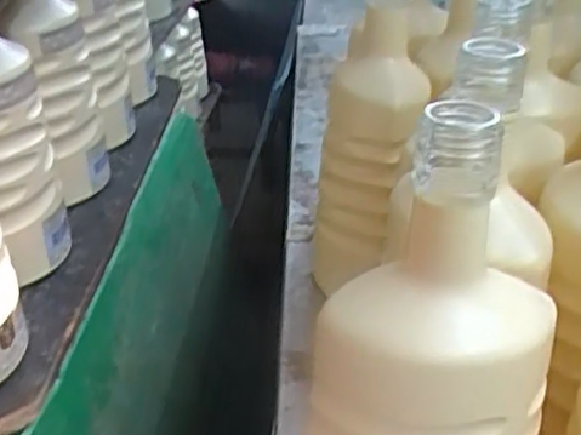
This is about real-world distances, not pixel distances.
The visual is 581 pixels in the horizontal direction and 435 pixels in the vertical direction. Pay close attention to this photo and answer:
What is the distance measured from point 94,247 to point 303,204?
0.194 meters

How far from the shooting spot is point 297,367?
552mm

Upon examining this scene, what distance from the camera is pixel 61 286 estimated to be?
0.599 metres

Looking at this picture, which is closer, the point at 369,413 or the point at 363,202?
the point at 369,413

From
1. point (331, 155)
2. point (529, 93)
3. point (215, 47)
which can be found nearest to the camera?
point (529, 93)

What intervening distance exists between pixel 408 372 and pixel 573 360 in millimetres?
142

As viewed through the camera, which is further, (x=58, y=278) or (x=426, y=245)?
(x=58, y=278)

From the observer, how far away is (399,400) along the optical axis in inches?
12.77

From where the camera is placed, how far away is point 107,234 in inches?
25.90

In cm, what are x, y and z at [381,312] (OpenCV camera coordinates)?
(3.6, 3.8, 33.0)

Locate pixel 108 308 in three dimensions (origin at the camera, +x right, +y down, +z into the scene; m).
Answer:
(-0.142, 0.071, 0.620)

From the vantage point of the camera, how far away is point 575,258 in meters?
0.405

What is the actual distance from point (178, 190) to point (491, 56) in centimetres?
46.3

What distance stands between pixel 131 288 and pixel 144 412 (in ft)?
0.329

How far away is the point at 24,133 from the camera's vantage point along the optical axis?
0.540 meters

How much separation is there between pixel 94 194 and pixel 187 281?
0.454 feet

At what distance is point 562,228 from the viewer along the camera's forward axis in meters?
0.409

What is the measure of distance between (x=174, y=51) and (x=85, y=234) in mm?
555

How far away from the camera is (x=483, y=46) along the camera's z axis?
356 millimetres

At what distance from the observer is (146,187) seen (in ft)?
2.273

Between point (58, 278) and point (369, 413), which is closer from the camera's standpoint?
point (369, 413)

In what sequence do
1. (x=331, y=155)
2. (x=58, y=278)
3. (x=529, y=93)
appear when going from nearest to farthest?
1. (x=529, y=93)
2. (x=331, y=155)
3. (x=58, y=278)

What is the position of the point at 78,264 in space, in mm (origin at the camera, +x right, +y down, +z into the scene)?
(-169, 38, 630)
